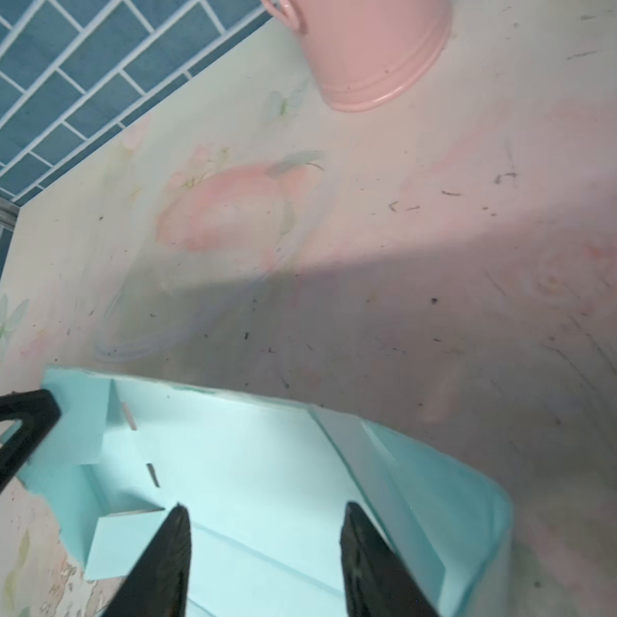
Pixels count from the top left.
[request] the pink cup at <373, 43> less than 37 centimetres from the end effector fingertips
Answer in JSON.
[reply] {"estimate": true}
